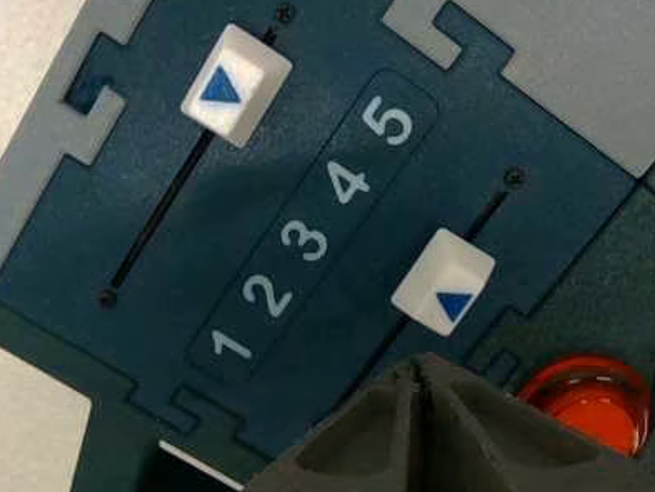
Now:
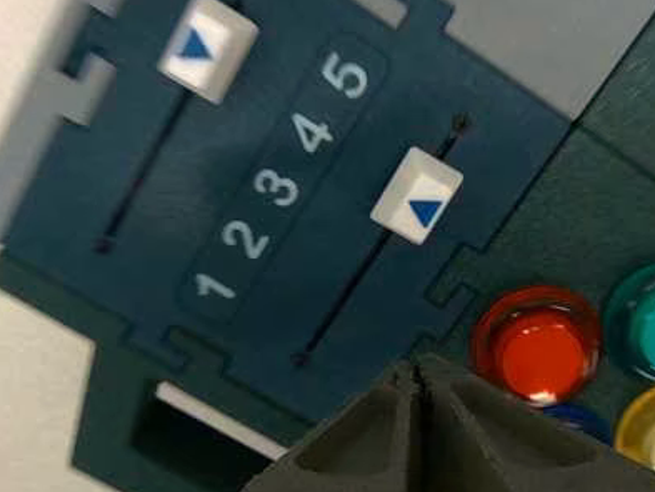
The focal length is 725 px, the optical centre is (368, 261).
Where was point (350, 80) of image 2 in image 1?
[393, 126]
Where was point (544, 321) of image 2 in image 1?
[591, 393]
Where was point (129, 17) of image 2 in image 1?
[144, 46]
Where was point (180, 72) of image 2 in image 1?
[203, 114]
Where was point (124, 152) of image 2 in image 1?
[134, 196]
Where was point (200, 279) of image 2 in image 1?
[214, 336]
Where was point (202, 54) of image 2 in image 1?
[229, 95]
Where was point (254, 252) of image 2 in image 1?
[275, 310]
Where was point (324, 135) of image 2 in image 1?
[360, 186]
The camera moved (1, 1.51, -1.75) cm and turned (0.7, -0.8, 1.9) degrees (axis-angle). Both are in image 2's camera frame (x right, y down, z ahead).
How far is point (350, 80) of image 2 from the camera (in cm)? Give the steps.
Same point in image 1: (393, 126)
Lens distortion: small
Corrected for the turn = (393, 126) rotated by (-0.7, 0.8, -1.9) degrees = (399, 134)
Disparity in y = 134 - 80 = 54 px
Pixels from centre = 134 - 261 = -127 px
Depth = (focal length · move down - pixels from centre · move ahead) / disparity = (725 · 1.51 - (-127) · (-1.75)) / 54 = (1094.75 - 222.25) / 54 = 872.5 / 54 = 16.2 cm
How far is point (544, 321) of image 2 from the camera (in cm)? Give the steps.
Same point in image 1: (591, 393)
Lens distortion: small
Corrected for the turn = (591, 393) rotated by (-0.7, 0.8, -1.9) degrees = (607, 395)
Disparity in y = 395 - 321 = 74 px
Pixels from centre = 395 - 261 = 134 px
Depth = (focal length · move down - pixels from centre · move ahead) / disparity = (725 · 1.51 - 134 · (-1.75)) / 74 = (1094.75 - (-234.5)) / 74 = 1329.25 / 74 = 18.0 cm
